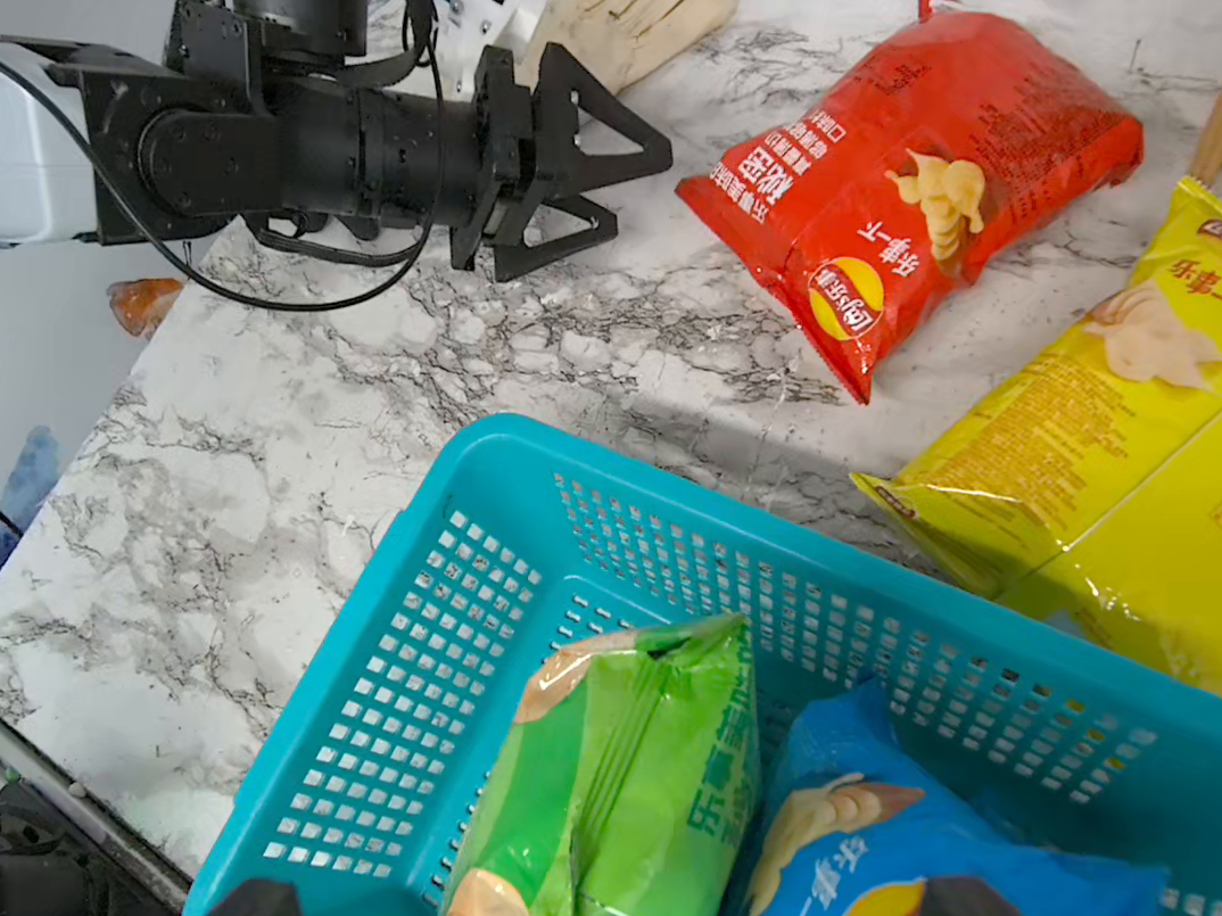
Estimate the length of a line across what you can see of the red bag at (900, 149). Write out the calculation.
Real span: about 11.9 cm
Opposite edges: (840, 79), (992, 255)
Span in the image = sqrt((992 - 840)^2 + (255 - 79)^2) = 233 px
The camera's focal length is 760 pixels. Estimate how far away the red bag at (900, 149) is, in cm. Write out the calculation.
Depth = focal length * real span / span in the image = 760 * 11.9 / 233 = 38.8 cm
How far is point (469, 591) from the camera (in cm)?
38.9
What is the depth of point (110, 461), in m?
0.595
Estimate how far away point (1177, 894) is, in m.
0.265
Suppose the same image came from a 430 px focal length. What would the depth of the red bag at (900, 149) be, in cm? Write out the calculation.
Depth = focal length * real span / span in the image = 430 * 11.9 / 233 = 22.0 cm
